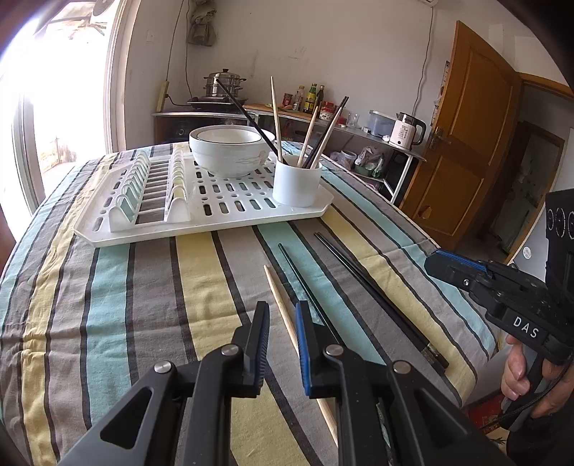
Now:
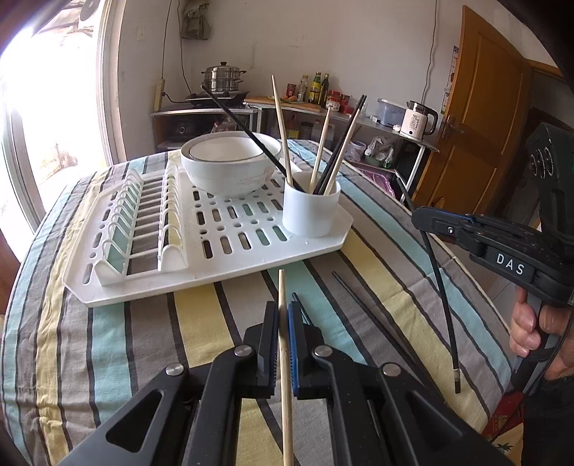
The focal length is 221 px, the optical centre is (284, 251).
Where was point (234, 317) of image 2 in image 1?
[227, 258]
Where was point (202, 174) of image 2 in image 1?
[206, 152]
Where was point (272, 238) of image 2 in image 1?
[263, 205]
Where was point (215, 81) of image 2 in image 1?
[216, 86]
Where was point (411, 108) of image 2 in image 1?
[400, 119]
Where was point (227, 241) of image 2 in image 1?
[225, 206]
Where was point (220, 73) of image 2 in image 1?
[221, 79]
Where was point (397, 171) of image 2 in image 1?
[386, 180]
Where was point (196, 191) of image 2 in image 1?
[198, 171]
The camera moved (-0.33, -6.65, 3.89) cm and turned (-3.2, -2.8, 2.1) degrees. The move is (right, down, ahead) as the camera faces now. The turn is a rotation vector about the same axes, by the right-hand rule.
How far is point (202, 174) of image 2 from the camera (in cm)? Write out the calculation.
In image 1: (206, 152)
Lens distortion: too large to triangulate
Estimated depth ≈ 26.6 cm
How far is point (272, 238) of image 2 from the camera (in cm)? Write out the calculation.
In image 1: (263, 205)
Lens distortion: small
Corrected for the turn = (263, 205) rotated by (3.2, 2.8, -2.1) degrees = (272, 193)
Parallax in y = 193 - 238 = -45 px
Pixels from centre = 193 - 251 = -58 px
Depth = (focal length × move down - pixels from centre × move ahead) / parallax = (221 × (-6.65) - (-58) × 3.89) / (-45) = (-1469.65 - (-225.62)) / (-45) = -1244.03 / (-45) = 27.6 cm
